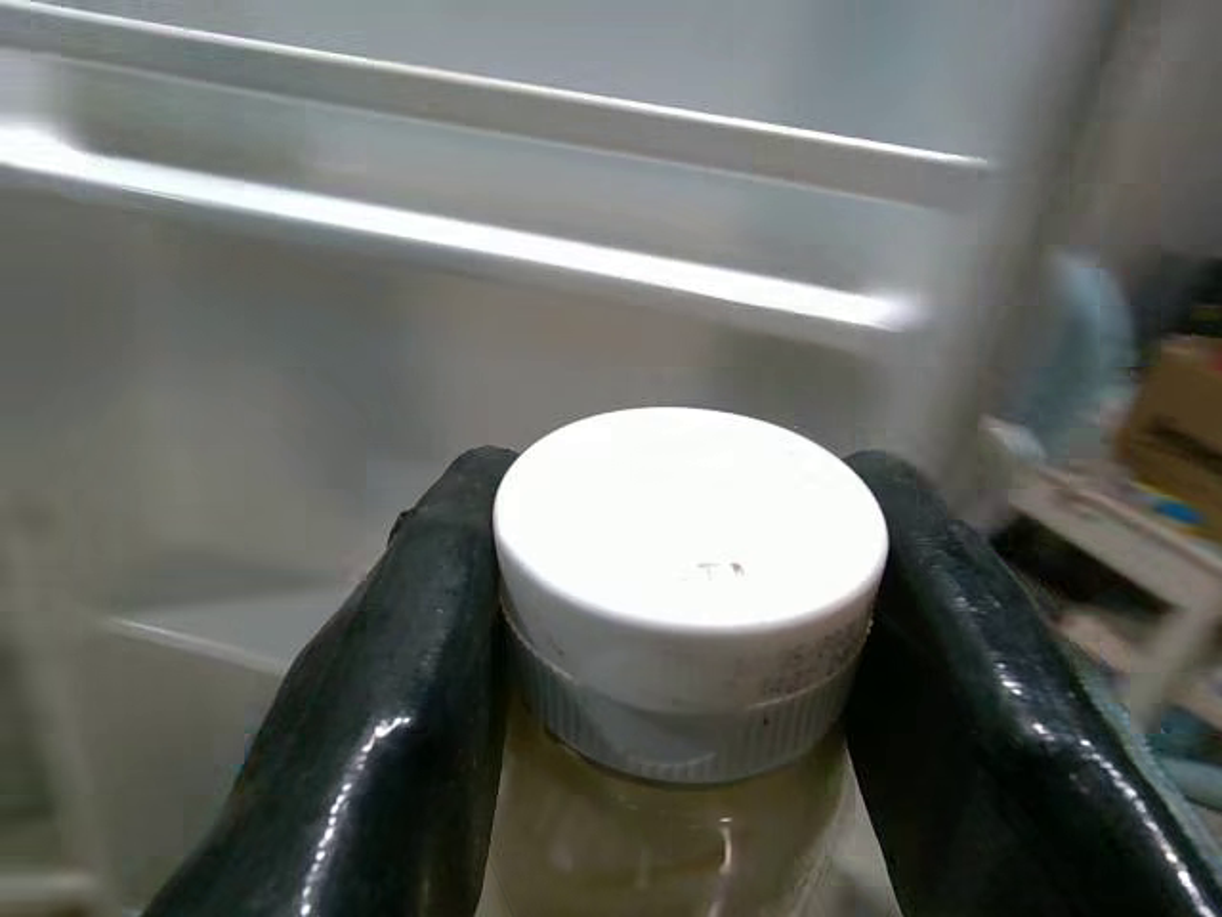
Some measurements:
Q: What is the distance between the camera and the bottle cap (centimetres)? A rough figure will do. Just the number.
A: 6
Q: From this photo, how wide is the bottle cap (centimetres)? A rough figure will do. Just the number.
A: 3
